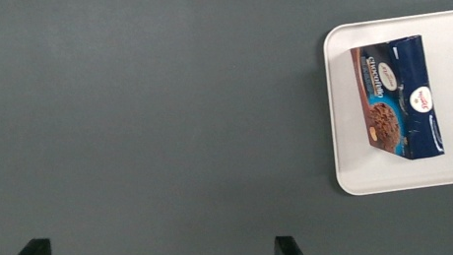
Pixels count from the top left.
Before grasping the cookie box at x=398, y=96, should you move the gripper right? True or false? True
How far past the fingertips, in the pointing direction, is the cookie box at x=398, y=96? About 30.3 centimetres, forward only.
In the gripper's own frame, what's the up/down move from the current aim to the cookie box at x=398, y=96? Looks like 2.5 centimetres up.
